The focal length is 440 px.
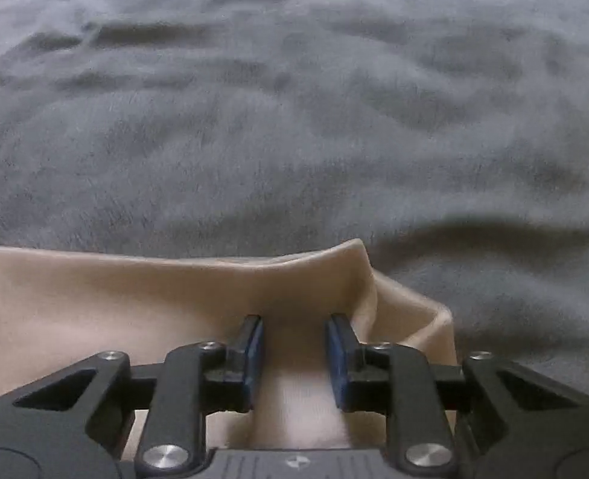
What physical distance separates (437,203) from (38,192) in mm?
229

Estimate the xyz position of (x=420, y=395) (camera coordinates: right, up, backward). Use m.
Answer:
(0.023, -0.028, -0.076)

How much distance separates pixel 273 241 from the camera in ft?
0.699

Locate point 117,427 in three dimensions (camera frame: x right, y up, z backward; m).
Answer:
(-0.034, -0.036, -0.076)

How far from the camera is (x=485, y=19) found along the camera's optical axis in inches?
14.44

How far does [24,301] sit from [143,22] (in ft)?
1.050

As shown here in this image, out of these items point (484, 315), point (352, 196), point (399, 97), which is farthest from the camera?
point (399, 97)

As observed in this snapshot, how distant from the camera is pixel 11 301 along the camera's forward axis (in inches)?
5.70

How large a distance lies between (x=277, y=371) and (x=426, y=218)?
0.119 m

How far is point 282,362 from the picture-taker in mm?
139

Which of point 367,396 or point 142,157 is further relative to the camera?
point 142,157

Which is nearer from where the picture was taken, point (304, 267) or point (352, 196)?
point (304, 267)

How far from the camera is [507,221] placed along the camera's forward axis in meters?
0.216

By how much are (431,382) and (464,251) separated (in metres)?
0.139

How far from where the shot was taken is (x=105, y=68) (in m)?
0.325

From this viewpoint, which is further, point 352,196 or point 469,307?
point 352,196

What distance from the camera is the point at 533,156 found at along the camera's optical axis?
248 millimetres

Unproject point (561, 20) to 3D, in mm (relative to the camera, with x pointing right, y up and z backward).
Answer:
(291, 235, -384)

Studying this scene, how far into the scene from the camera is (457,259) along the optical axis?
204 millimetres

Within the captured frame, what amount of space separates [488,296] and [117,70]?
30.8 cm

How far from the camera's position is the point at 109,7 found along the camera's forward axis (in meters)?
0.410

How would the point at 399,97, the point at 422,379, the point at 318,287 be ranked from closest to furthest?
1. the point at 422,379
2. the point at 318,287
3. the point at 399,97

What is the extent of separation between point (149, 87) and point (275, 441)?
0.868 ft
